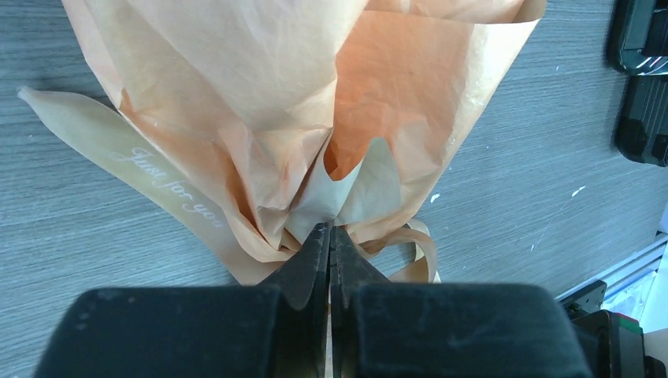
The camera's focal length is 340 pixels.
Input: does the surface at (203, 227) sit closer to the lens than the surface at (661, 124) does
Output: Yes
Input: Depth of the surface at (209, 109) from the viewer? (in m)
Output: 0.155 m
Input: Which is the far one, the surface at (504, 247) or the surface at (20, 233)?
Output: The surface at (504, 247)
